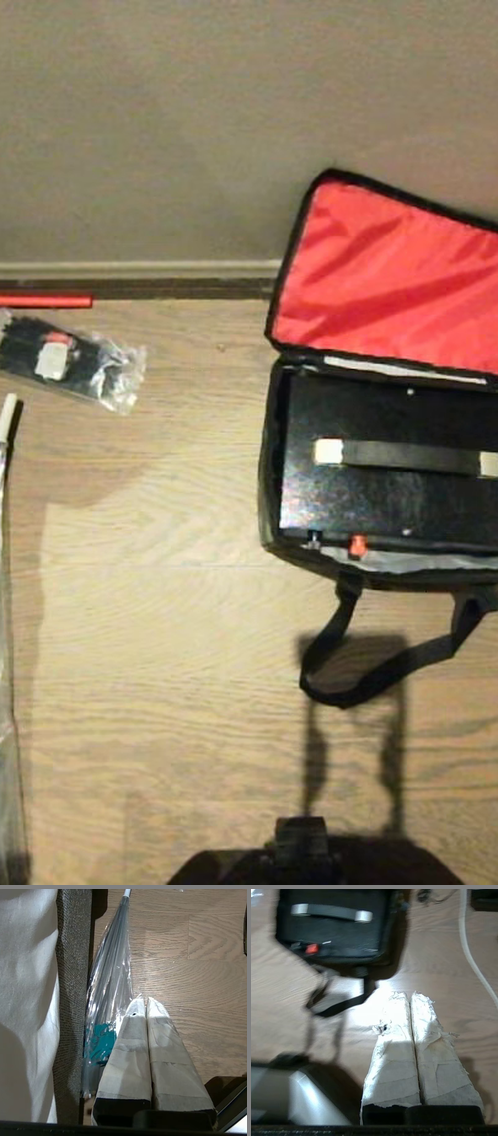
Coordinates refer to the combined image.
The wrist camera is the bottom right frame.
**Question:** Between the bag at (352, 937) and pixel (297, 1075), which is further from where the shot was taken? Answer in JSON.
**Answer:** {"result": "bag at (352, 937)"}

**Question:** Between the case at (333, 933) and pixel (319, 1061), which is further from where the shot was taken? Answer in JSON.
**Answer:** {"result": "pixel (319, 1061)"}

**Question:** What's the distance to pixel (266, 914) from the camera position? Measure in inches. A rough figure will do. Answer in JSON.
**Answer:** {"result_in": 30}

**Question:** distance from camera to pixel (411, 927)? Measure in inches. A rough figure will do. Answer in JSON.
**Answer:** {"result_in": 27}

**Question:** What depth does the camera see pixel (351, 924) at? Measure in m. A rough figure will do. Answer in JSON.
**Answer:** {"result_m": 0.57}

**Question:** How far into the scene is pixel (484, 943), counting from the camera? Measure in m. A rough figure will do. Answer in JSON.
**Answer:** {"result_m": 0.65}

